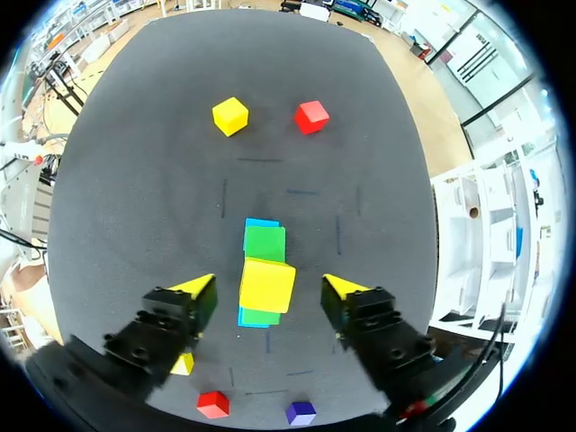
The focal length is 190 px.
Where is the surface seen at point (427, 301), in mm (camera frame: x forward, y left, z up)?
(221, -260, -157)

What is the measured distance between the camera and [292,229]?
205 millimetres

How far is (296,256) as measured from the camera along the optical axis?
0.657 ft

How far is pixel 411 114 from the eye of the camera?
0.943 feet

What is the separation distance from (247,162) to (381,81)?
1.140ft

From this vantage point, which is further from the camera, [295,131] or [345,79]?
[345,79]

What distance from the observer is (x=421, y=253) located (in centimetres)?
23.2

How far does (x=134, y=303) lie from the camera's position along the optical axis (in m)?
0.157

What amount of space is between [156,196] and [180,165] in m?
0.046

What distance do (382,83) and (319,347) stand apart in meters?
0.485

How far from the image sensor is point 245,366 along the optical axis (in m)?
0.166

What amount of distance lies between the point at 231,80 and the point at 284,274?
269mm

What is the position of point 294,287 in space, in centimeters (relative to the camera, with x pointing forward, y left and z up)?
(19.4, -2.0, -8.4)

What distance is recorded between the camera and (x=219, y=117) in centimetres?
18.9

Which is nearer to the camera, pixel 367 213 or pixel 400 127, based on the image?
pixel 367 213

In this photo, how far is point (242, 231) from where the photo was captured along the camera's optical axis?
7.71 inches

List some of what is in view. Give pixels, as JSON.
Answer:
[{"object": "small purple cube", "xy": [301, 412]}]

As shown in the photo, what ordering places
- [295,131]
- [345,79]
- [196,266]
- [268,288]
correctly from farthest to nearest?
[345,79] > [295,131] > [196,266] > [268,288]
